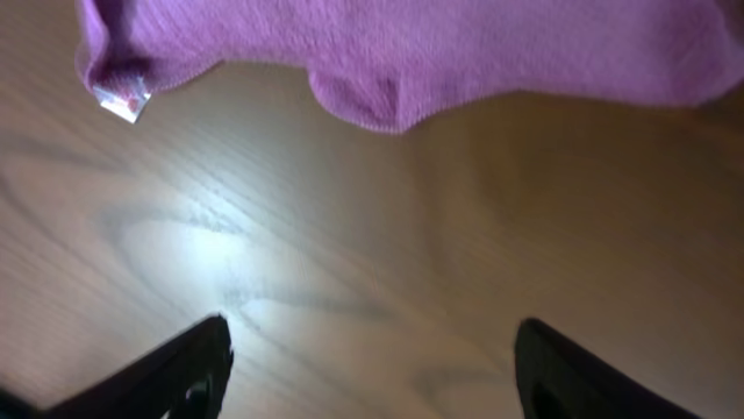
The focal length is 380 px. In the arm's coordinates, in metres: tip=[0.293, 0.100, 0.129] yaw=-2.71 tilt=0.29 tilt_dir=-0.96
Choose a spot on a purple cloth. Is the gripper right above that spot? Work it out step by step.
Purple cloth: pixel (403, 58)
Spot straight below the gripper: (382, 231)
Error right in the picture: about 0.012 m
Error up in the picture: about 0.099 m
Picture right, in the arm's axes = (cos(yaw), sin(yaw)) = (cos(-2.71), sin(-2.71)) = (-0.908, -0.418)
Picture up, in the arm's axes = (-sin(yaw), cos(yaw)) = (0.418, -0.908)
Move = error right * picture right + error up * picture up = 0.012 * (-0.908, -0.418) + 0.099 * (0.418, -0.908) = (0.030, -0.095) m
New position = tip + move = (0.293, 0.100) + (0.030, -0.095) = (0.323, 0.005) m
Distance to move = sqrt(0.030^2 + (-0.095)^2) = 0.100 m
Lined up (within 0.02 m)? 0.100 >= 0.02, so no
